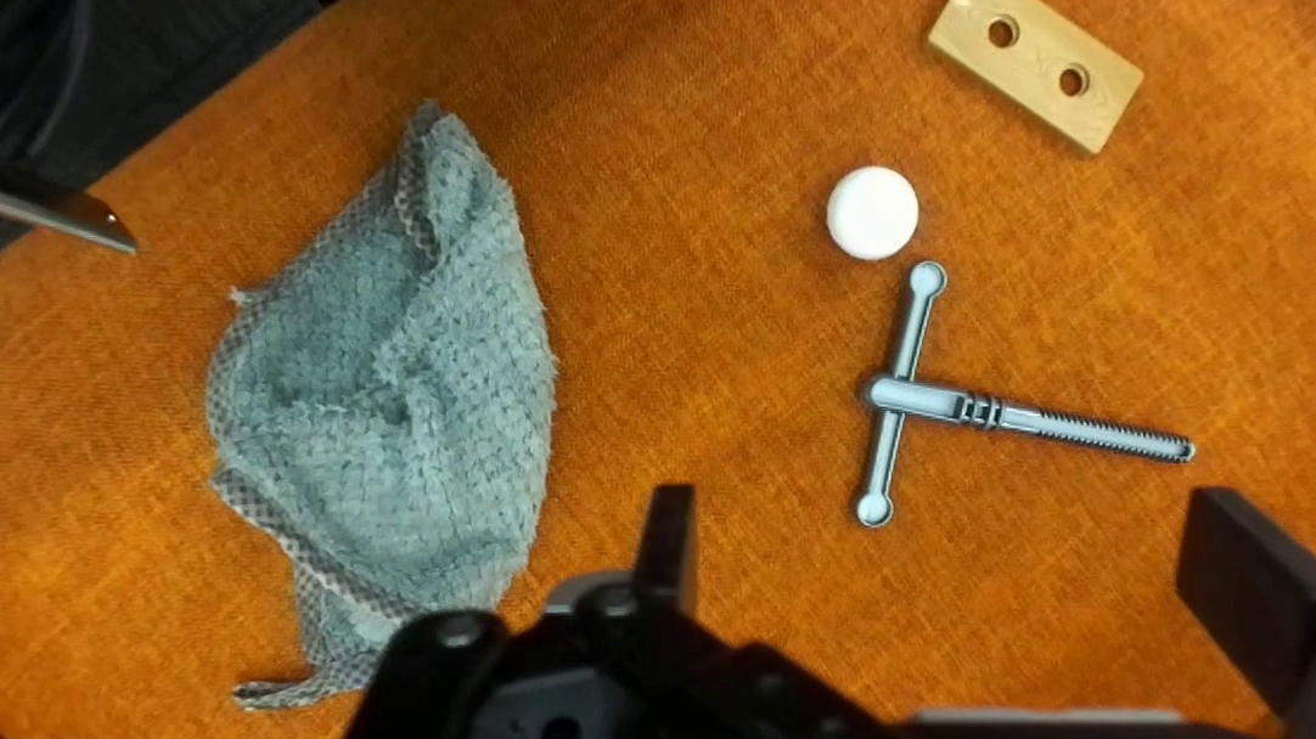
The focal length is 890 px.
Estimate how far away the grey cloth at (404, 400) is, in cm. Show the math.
Real span: about 12.9 cm
Edges: (208, 420), (554, 386)
Span in pixels = sqrt((554 - 208)^2 + (420 - 386)^2) = 348 px
Depth = focal length * real span / span in pixels = 890 * 12.9 / 348 = 33.0 cm
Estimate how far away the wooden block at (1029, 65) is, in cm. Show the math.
Real span: about 3.9 cm
Edges: (1010, 95), (1062, 17)
Span in pixels = sqrt((1062 - 1010)^2 + (95 - 17)^2) = 94 px
Depth = focal length * real span / span in pixels = 890 * 3.9 / 94 = 36.9 cm
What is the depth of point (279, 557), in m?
0.367
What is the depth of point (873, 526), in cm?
39.0
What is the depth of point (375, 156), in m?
0.367
